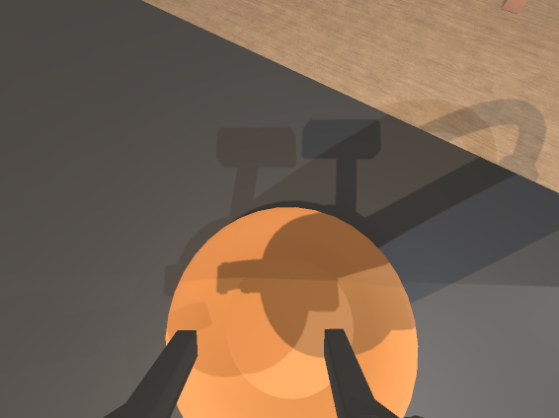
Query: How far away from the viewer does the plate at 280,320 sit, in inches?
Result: 6.8 in
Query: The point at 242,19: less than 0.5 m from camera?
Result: no
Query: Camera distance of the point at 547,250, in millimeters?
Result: 161 mm
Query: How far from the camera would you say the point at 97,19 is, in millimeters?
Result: 283 mm
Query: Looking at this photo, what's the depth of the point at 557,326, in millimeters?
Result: 151 mm
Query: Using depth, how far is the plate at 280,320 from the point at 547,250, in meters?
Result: 0.189 m
